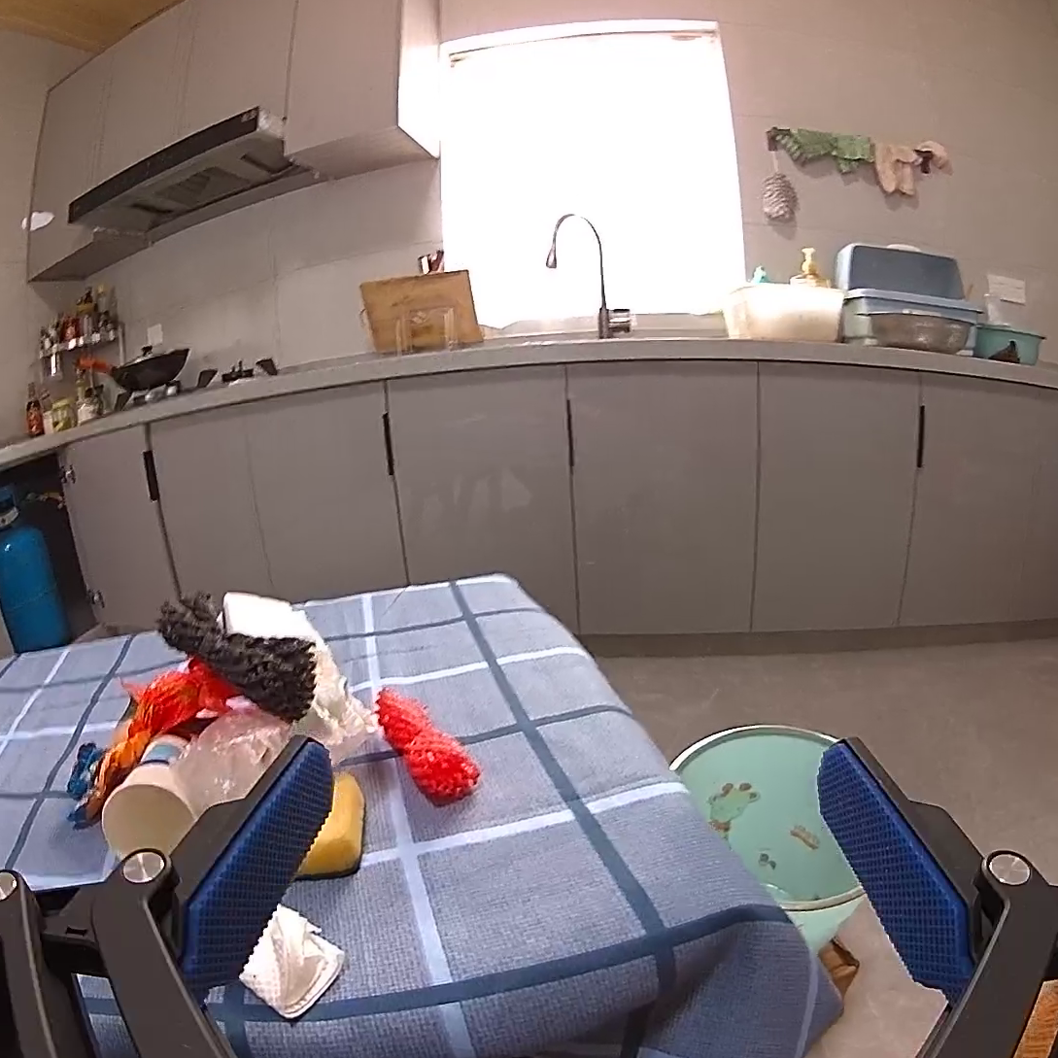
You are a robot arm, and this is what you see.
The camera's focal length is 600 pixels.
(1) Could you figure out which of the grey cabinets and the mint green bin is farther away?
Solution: Checking the grey cabinets against the mint green bin, the farther from the camera turns out to be the grey cabinets.
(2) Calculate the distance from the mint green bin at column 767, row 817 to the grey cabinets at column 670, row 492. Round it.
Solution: The grey cabinets lie at a distance from the mint green bin of about 87 cm.
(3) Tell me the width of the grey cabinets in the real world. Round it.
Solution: The grey cabinets measure 42 cm across.
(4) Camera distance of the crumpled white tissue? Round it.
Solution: The crumpled white tissue sits 21 cm from the camera.
